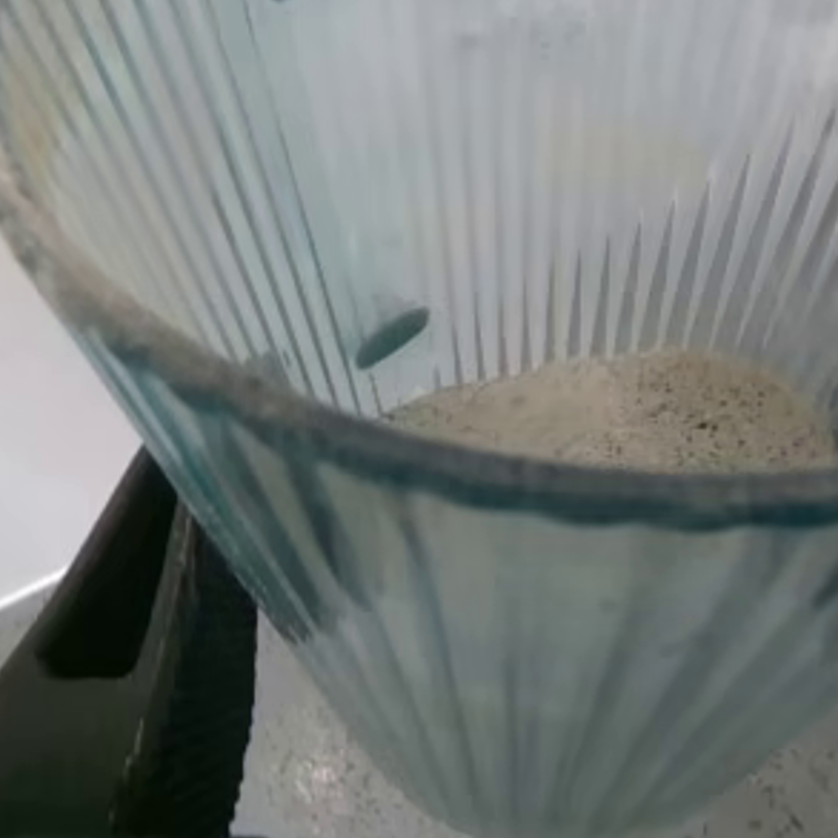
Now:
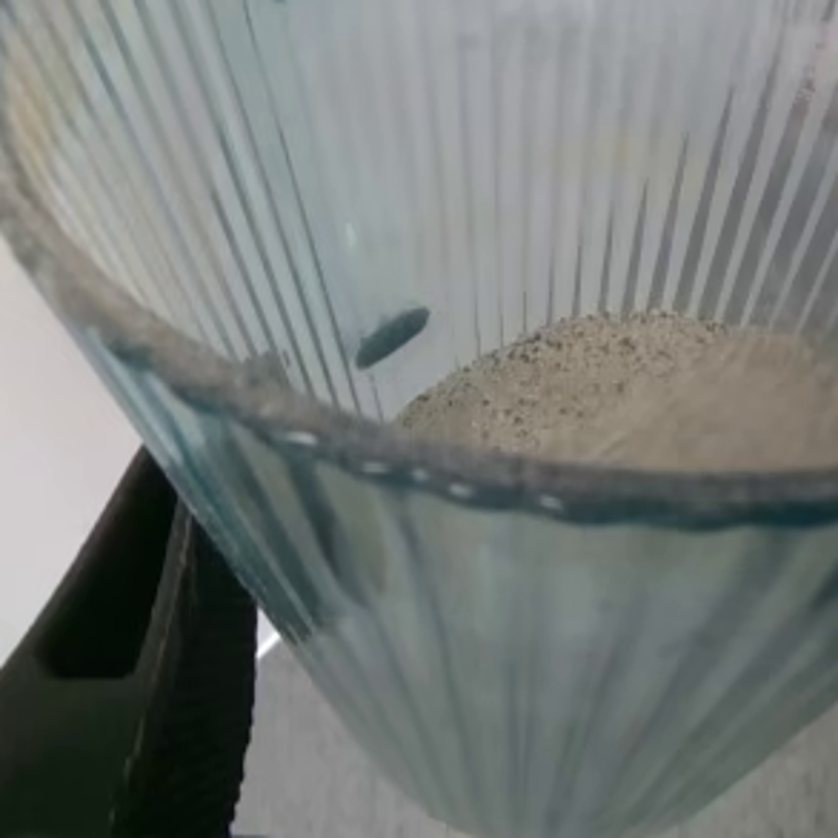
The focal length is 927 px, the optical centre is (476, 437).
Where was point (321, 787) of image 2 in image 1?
hidden
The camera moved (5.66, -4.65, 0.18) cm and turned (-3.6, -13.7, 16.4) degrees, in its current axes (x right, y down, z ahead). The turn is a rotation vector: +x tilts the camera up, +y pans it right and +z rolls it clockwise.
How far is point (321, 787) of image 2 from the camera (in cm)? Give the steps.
Match in image 1: hidden, so can't triangulate
Estimated depth ≈ 42.2 cm
